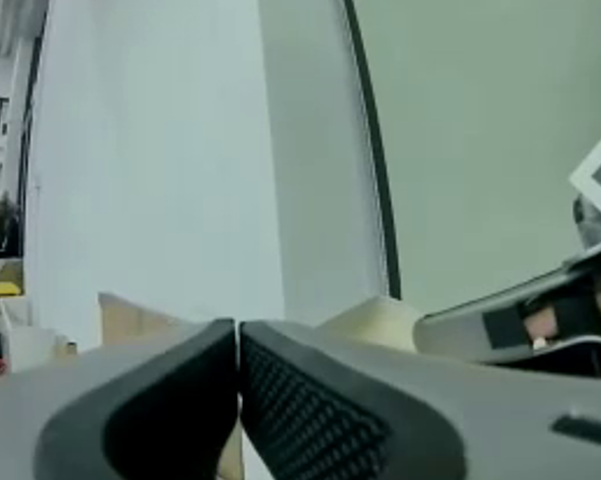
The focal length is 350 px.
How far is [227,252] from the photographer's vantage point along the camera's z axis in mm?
500

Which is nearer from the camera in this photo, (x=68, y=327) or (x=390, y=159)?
(x=390, y=159)

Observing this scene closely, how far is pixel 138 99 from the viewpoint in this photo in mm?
736

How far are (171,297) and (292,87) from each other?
43.5 centimetres

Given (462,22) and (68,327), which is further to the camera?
(68,327)

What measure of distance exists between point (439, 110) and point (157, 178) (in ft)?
1.767

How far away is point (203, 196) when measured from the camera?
54.5 cm

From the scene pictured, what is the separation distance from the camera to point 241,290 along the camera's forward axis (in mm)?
479

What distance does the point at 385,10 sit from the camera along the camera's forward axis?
537mm

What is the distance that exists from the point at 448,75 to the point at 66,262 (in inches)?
55.28

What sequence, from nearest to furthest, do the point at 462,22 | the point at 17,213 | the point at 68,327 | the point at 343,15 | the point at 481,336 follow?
the point at 481,336, the point at 462,22, the point at 343,15, the point at 68,327, the point at 17,213

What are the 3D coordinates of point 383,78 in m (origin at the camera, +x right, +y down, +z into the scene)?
(0.150, -0.271, 0.561)

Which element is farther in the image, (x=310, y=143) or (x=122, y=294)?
(x=122, y=294)

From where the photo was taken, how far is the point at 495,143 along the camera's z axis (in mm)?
467

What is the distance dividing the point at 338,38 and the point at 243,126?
0.293 m

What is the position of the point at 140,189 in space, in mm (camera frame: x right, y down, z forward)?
(-353, -102, 722)

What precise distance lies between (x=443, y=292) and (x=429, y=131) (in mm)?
245

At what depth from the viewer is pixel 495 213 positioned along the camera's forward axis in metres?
0.479

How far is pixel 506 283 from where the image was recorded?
476 mm

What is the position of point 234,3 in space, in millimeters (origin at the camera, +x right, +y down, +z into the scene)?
(-94, -363, 454)

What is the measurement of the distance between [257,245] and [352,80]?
354mm

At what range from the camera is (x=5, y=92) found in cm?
471.6

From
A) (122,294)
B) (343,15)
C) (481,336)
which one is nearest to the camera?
(481,336)
